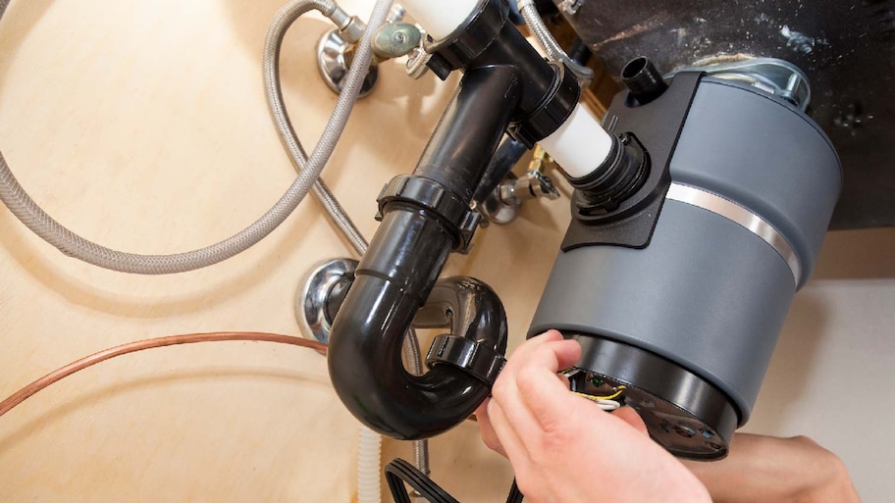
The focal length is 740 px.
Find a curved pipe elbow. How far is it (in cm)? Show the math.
Pixel: (385, 368)
Opposite edges: (334, 385), (504, 321)
Size in the image = √((504 - 334)² + (385 - 321)²) = 182 px
Real size ≈ 12.5 cm
Distance from the camera = focal length · real size / size in the image = 740 · 12.5 / 182 = 50.8 cm
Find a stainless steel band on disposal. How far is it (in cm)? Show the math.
Pixel: (739, 219)
Opposite edges: (671, 183), (801, 266)
Size in the image = √((801 - 671)² + (266 - 183)²) = 154 px
Real size ≈ 11.5 cm
Distance from the camera = focal length · real size / size in the image = 740 · 11.5 / 154 = 55.3 cm
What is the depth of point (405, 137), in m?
0.802
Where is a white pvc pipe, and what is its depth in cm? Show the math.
Pixel: (579, 143)
Opposite edges: (563, 170), (594, 117)
Size in the image = √((594 - 563)² + (170 - 117)²) = 61 px
Real size ≈ 4.7 cm
Distance from the camera = focal length · real size / size in the image = 740 · 4.7 / 61 = 57.0 cm
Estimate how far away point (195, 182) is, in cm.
66.1
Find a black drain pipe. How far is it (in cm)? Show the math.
Pixel: (417, 270)
Opposite edges: (379, 428), (476, 70)
Size in the image = √((476 - 379)² + (428 - 70)²) = 371 px
Real size ≈ 25.3 cm
Distance from the camera = focal length · real size / size in the image = 740 · 25.3 / 371 = 50.5 cm
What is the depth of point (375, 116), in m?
0.778
